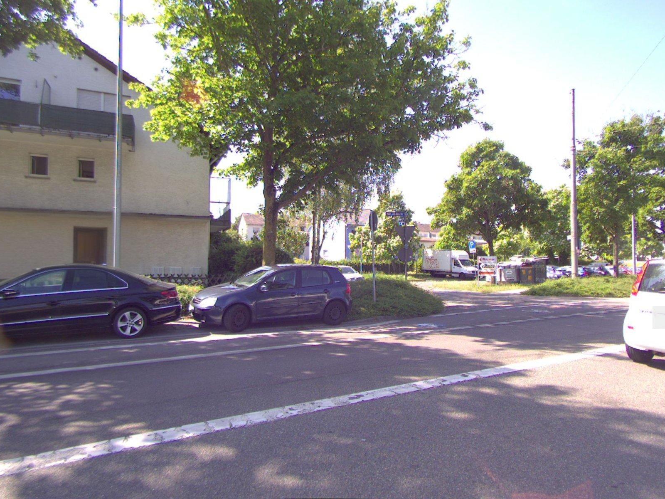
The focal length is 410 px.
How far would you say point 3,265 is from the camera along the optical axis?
15.4 metres

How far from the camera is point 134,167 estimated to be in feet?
56.4

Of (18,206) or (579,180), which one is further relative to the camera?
(579,180)

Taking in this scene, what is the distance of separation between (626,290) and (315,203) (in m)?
13.8

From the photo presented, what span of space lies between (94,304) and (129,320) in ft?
2.38

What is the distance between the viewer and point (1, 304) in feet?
23.3

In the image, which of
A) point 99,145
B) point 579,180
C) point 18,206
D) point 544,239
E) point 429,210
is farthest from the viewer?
point 544,239

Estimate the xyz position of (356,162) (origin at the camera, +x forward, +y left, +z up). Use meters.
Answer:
(11.31, -0.67, 2.29)

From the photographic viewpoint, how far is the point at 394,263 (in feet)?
157

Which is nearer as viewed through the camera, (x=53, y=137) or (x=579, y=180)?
(x=53, y=137)

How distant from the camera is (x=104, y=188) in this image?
1674 centimetres

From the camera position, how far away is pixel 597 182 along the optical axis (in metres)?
22.4

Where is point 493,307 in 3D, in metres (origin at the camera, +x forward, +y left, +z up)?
(13.47, -5.25, -1.83)

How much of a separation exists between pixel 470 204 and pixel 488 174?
2.54 metres

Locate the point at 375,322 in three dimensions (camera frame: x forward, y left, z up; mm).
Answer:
(10341, -1096, -1758)

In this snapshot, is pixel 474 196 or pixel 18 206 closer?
pixel 18 206

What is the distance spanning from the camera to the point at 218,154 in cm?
1276

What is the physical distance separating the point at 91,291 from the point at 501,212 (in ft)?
97.1

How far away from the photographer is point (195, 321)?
32.6 feet

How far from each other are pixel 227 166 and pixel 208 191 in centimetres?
463

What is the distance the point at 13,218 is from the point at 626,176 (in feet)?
96.3

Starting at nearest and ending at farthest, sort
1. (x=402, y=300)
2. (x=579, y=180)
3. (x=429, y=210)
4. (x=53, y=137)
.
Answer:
(x=402, y=300) < (x=53, y=137) < (x=579, y=180) < (x=429, y=210)

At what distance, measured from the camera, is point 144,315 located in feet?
28.0
